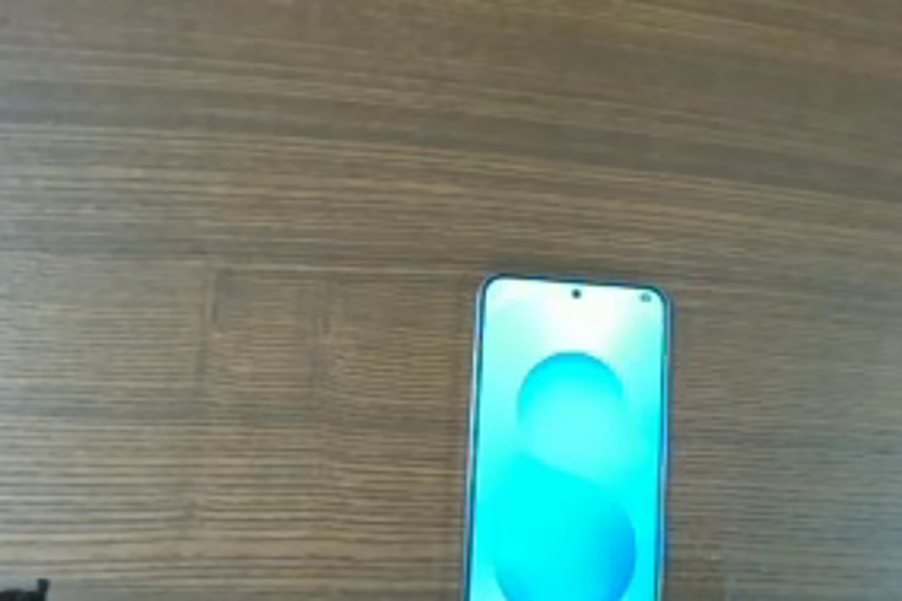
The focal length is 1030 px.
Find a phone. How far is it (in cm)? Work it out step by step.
Location: (570, 418)
Opposite edges: (467, 490), (660, 496)
Apparent span = √((660 − 467)² + (496 − 490)²) = 193 px
Real span ≈ 6.9 cm
Distance = focal length × real span ÷ apparent span = 1030 × 6.9 ÷ 193 = 36.8 cm
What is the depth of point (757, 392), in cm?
39.4
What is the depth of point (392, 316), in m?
0.36
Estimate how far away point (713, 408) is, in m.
0.39
